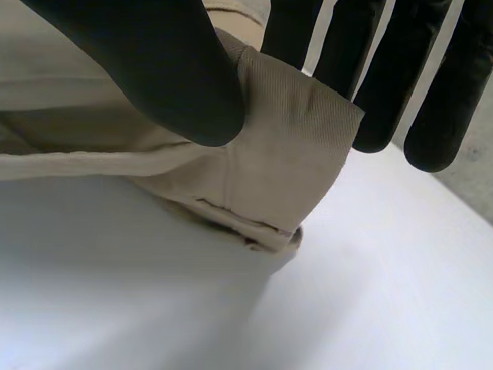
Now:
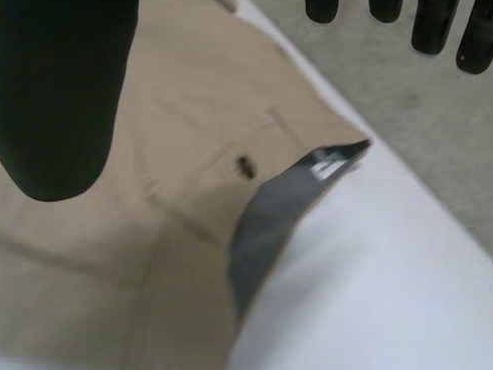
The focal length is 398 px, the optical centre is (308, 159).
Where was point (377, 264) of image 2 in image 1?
[487, 324]
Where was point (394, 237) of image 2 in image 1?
[491, 293]
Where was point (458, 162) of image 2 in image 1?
out of view
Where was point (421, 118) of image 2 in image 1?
[485, 168]
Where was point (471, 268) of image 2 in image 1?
out of view
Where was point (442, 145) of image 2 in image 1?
out of view
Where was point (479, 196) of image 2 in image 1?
out of view
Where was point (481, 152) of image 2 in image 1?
out of view
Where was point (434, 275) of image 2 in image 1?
out of view
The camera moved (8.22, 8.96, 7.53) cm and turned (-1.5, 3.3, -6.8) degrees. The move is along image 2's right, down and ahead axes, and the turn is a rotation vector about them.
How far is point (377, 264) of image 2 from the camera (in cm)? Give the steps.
Match in image 1: (487, 324)
Lens distortion: small
With the camera's turn undone = (487, 324) rotated by (1.5, -3.3, 6.8) degrees = (439, 326)
Shift in x = 439 − 377 = 62 px
Pixels from centre = 439 − 308 = 131 px
Depth = (focal length × move right − pixels from centre × move ahead) ÷ shift = (398 × 8.22 − 131 × 7.53) ÷ 62 = (3271.56 − 986.43) ÷ 62 = 2285.13 ÷ 62 = 36.9 cm
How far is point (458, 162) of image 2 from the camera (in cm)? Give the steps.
Match in image 1: out of view, so can't triangulate
Depth by eye ≈ 56.1 cm
